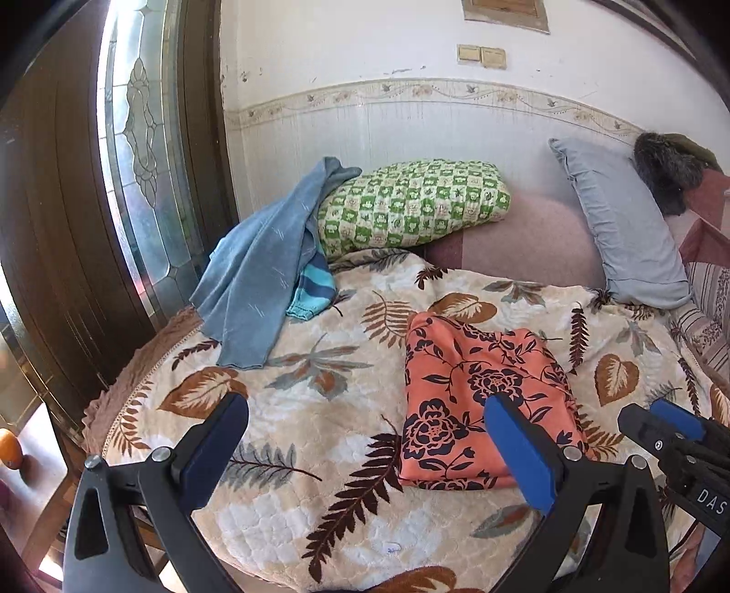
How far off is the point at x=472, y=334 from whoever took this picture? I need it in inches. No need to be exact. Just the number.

17

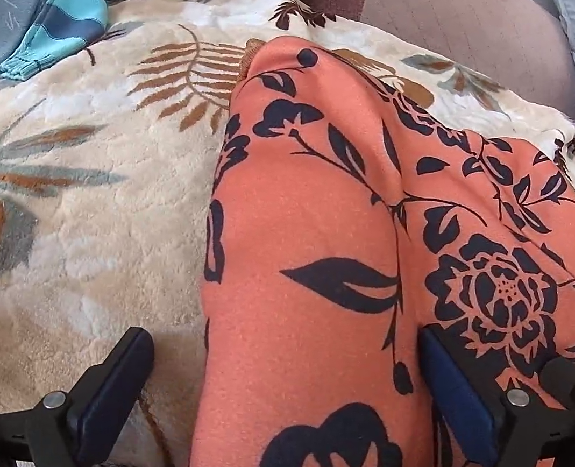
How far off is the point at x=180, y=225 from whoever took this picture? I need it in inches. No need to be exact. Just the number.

6

